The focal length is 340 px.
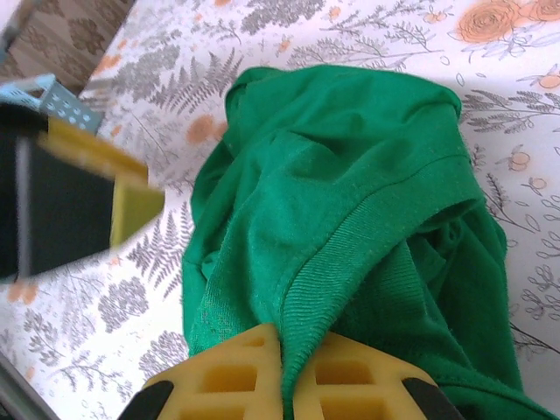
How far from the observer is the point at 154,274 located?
334mm

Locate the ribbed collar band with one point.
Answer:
(367, 241)

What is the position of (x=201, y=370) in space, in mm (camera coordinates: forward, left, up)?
(67, 16, -32)

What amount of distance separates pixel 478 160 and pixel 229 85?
0.28 metres

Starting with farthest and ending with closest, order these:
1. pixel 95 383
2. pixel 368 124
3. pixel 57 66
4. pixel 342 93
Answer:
pixel 57 66 > pixel 95 383 > pixel 342 93 > pixel 368 124

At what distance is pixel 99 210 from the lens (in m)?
0.14

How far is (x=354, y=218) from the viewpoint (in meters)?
0.10

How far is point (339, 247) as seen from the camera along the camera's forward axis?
0.09 meters

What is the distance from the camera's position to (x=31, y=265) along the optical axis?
13.8 centimetres

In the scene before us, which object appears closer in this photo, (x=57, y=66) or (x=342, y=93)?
(x=342, y=93)

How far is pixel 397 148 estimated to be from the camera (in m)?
0.13

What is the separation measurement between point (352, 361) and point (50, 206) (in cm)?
12.8

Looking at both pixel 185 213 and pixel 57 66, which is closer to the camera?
pixel 185 213

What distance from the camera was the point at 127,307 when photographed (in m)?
0.33

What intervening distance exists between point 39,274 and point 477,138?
0.27 m

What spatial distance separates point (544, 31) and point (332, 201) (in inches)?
9.95

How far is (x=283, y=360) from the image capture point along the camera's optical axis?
0.07 metres

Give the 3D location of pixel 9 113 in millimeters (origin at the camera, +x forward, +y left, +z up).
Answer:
(180, 146, 51)
